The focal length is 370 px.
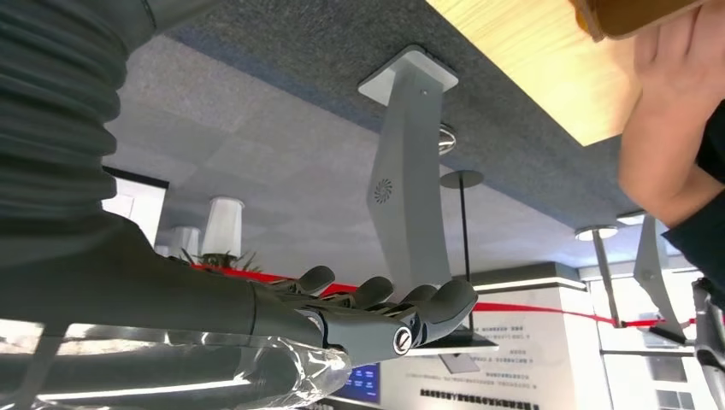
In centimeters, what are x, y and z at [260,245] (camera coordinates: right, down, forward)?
(-105.9, 37.7, 385.3)

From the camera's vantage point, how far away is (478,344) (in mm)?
1132

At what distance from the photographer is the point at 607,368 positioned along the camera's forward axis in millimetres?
4788

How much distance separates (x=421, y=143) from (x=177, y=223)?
8.781ft

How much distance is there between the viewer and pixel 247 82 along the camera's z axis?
1516 mm

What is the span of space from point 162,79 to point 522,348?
4.770 m

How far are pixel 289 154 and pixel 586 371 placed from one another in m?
4.468

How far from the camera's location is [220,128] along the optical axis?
183.3 cm

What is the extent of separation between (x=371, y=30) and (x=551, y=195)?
2.032 m

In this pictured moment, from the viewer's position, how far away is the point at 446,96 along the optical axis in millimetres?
1614

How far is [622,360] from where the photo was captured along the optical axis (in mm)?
4692

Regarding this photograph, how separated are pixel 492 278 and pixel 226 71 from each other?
4.675 metres

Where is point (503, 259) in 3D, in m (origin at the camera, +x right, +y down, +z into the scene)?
(1.791, 0.625, 4.622)

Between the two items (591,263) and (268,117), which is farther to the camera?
(591,263)

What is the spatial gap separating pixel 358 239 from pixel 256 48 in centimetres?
251.0

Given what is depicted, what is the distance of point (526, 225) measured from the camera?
334.2 cm

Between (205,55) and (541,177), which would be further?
(541,177)

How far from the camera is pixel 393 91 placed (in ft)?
4.582

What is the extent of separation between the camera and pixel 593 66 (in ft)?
1.227

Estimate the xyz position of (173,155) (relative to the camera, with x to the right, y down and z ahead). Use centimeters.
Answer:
(-107.2, -30.7, 209.4)

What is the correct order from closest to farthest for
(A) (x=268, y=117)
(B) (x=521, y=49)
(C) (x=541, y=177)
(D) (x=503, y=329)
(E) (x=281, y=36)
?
(B) (x=521, y=49) → (E) (x=281, y=36) → (A) (x=268, y=117) → (C) (x=541, y=177) → (D) (x=503, y=329)

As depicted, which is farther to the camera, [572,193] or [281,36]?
[572,193]

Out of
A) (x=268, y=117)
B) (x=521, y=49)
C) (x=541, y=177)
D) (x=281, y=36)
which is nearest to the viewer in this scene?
(x=521, y=49)
